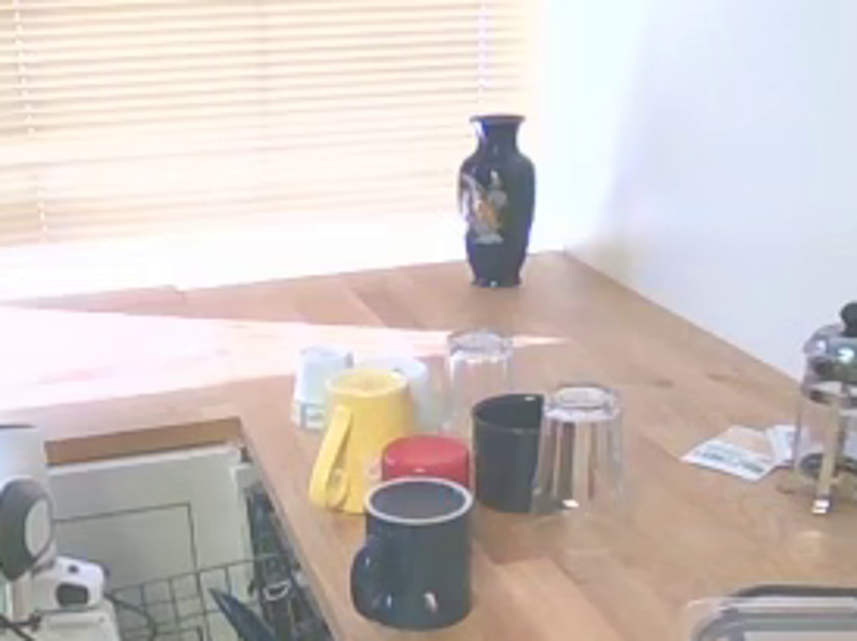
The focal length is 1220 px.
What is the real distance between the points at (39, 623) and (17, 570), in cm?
12.9
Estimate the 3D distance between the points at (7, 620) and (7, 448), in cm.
17.3
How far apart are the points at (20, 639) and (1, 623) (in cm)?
3.0
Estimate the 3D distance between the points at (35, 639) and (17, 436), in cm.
20.2
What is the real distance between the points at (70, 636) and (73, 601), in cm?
4.4
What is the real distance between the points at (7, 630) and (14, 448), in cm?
18.5
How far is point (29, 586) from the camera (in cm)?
113.0
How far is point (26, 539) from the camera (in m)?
1.04
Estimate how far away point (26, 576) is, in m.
1.13
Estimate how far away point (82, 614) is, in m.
1.15
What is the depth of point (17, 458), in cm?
109.5
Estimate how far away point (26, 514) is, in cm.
104.0
